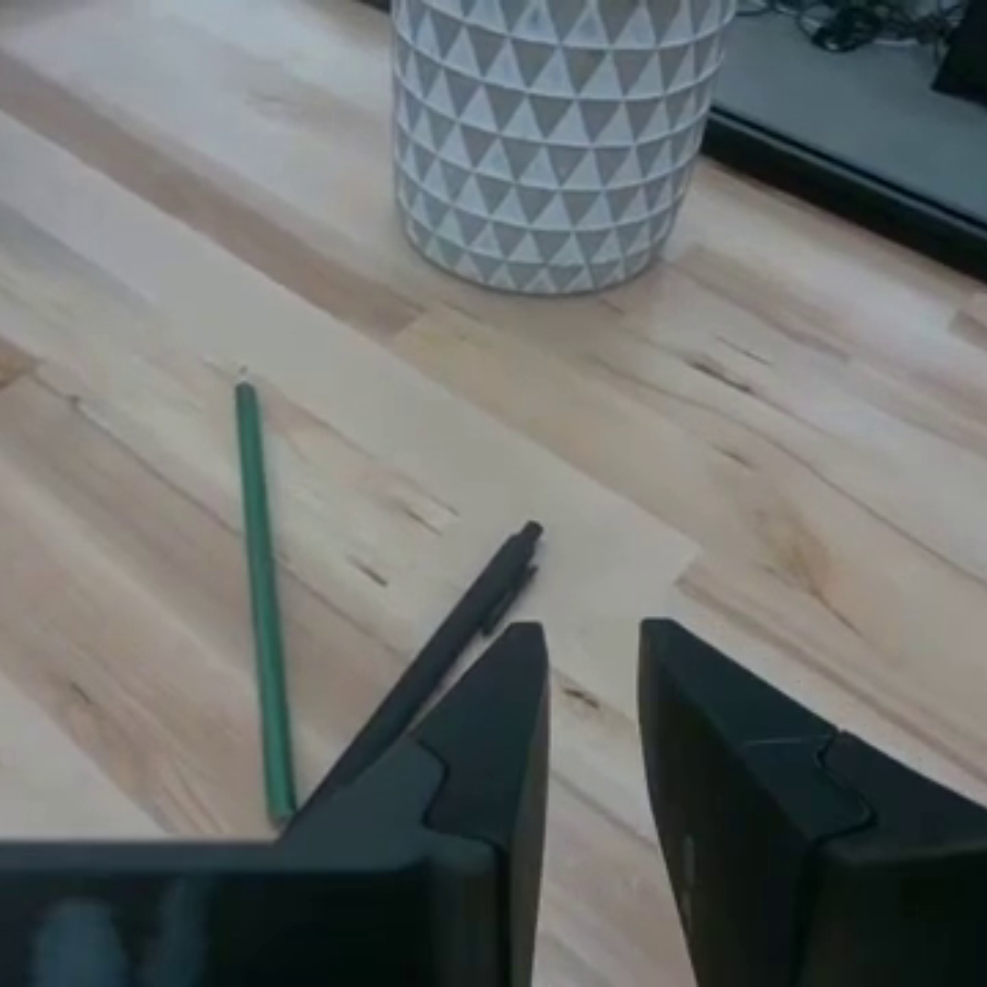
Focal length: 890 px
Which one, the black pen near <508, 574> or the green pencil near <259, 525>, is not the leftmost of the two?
The black pen
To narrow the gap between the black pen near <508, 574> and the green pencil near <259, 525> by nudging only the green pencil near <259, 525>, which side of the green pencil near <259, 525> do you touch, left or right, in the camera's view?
Left
